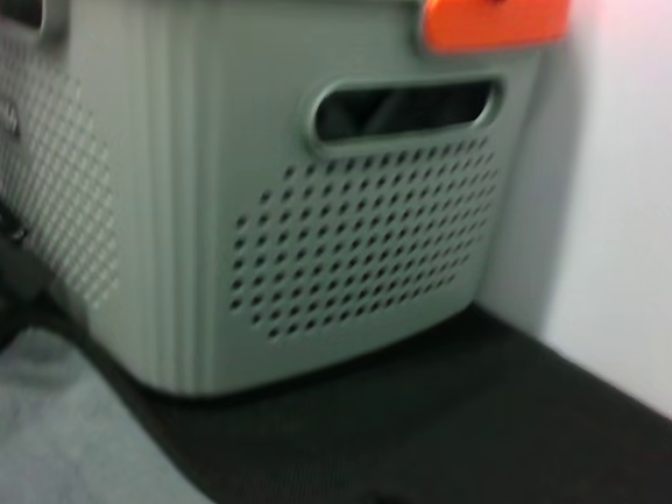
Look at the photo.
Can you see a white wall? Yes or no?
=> yes
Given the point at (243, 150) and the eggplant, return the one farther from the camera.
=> not found
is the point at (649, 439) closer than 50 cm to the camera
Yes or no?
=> yes
